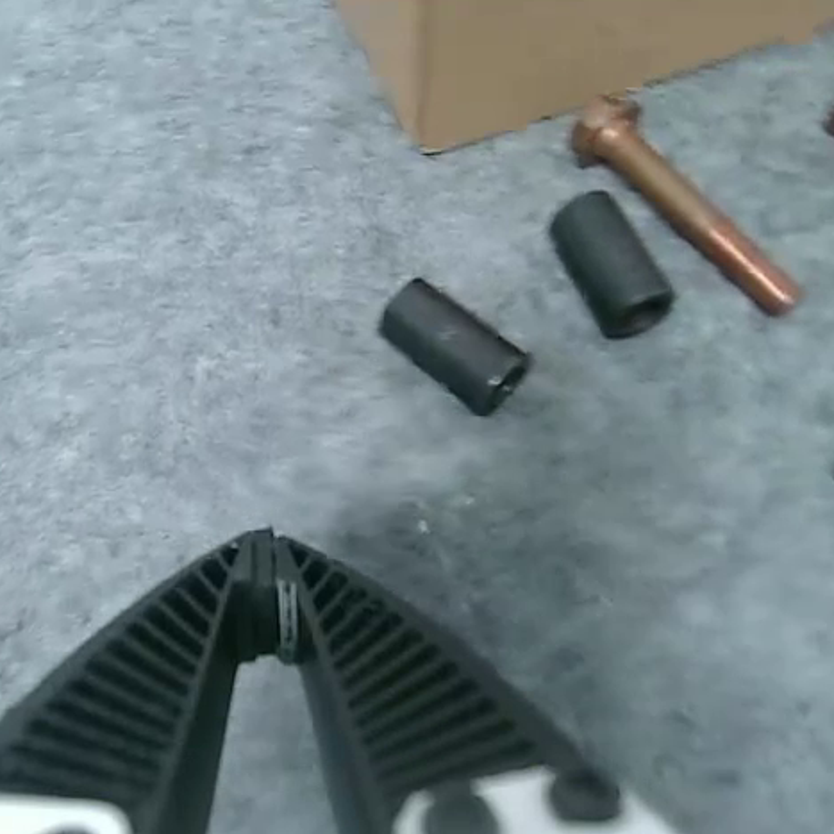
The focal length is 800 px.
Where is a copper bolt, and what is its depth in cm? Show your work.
Position in the image: (606, 138)
Edge pixels: (587, 107), (768, 314)
Span in pixels = sqrt((768 - 587)**2 + (314 - 107)**2) = 275 px
Real span ~ 7.1 cm
Depth = focal length * real span / span in pixels = 800 * 7.1 / 275 = 20.7 cm
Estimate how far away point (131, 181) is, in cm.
24.0
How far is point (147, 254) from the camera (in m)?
0.226
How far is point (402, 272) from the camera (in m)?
0.215
